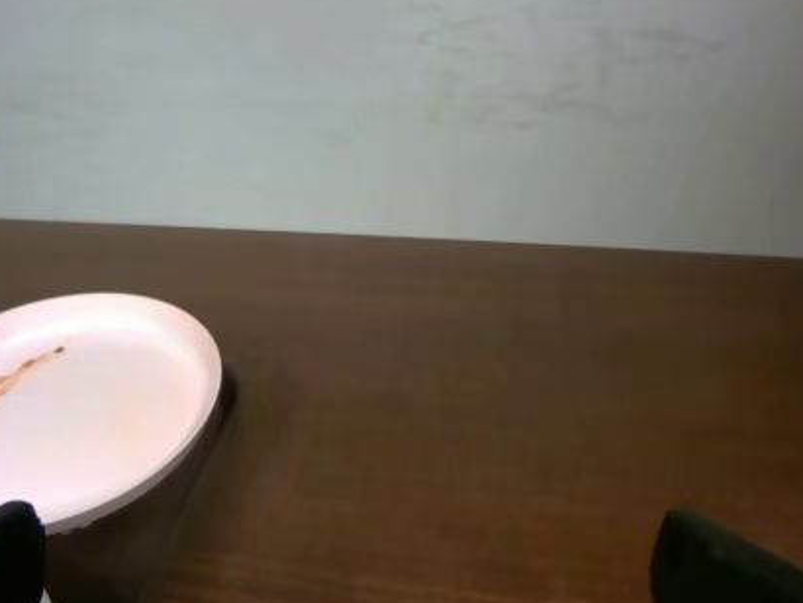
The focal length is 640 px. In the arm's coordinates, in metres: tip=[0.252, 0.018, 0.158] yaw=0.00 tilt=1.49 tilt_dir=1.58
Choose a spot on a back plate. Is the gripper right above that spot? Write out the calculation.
Back plate: pixel (47, 406)
Where the gripper would land: below the image
Error right in the image ≈ -0.179 m
Error up in the image ≈ 0.231 m
Image right, in the arm's axes = (cos(yaw), sin(yaw)) = (cos(0.00), sin(0.00)) = (1.000, 0.000)
Image up, in the arm's axes = (-sin(yaw), cos(yaw)) = (0.000, 1.000)
Move = error right × image right + error up × image up = -0.179 × (1.000, 0.000) + 0.231 × (0.000, 1.000) = (-0.179, 0.231) m
Goal = tip + move = (0.252, 0.018) + (-0.179, 0.231) = (0.073, 0.249) m
Length of the move = √((-0.179)² + 0.231²) = 0.292 m
Lined up (within 0.02 m)? 0.292 ≥ 0.02, so no
